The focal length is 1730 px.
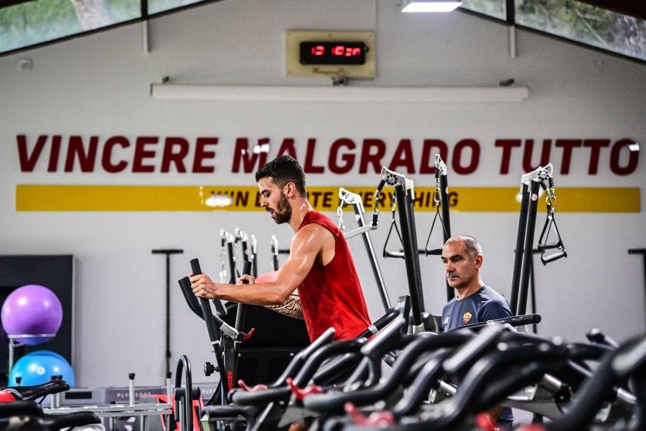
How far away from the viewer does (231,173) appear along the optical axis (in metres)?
20.0

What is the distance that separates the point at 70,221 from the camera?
64.0 ft

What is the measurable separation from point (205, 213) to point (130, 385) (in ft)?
20.0

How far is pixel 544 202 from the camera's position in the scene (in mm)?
20344

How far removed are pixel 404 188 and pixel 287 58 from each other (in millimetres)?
8443

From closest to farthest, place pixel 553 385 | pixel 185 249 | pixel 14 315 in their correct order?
pixel 553 385 → pixel 14 315 → pixel 185 249

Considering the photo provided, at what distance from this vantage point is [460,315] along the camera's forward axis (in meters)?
9.49

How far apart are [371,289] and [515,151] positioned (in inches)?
99.4

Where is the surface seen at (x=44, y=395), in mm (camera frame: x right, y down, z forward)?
(-1340, 865, 8305)

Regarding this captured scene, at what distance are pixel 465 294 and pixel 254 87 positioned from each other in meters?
10.4

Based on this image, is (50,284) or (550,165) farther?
(50,284)

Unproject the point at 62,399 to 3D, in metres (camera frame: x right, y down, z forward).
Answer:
(-2.51, 1.78, 16.66)

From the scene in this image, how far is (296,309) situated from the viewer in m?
10.6

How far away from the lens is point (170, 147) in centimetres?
1991

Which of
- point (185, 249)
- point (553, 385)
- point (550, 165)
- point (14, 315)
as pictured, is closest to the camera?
point (553, 385)

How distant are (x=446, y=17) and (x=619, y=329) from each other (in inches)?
168

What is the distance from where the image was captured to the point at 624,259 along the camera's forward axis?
67.9 feet

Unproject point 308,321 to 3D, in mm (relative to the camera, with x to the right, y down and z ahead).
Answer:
(-71, 507, 8258)

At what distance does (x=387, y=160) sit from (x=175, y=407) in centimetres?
821

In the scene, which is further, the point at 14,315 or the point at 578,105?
the point at 578,105

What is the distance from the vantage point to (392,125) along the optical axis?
67.3 ft

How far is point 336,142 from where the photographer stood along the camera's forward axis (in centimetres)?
2033
